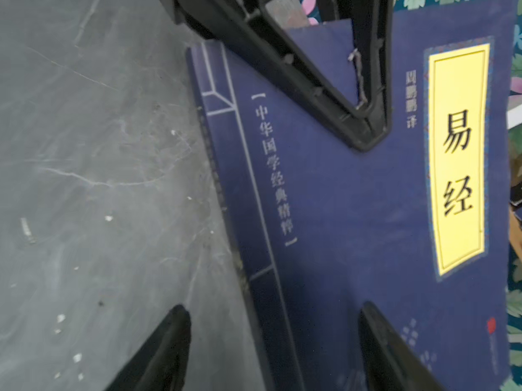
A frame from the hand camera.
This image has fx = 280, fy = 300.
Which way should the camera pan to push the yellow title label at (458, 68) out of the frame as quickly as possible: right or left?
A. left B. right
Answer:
A
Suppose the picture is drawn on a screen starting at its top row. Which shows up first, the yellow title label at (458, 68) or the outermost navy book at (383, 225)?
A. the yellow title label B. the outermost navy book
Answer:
A
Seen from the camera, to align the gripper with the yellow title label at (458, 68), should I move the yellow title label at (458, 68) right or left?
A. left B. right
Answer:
A
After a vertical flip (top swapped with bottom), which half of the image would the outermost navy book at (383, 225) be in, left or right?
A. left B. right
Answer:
B
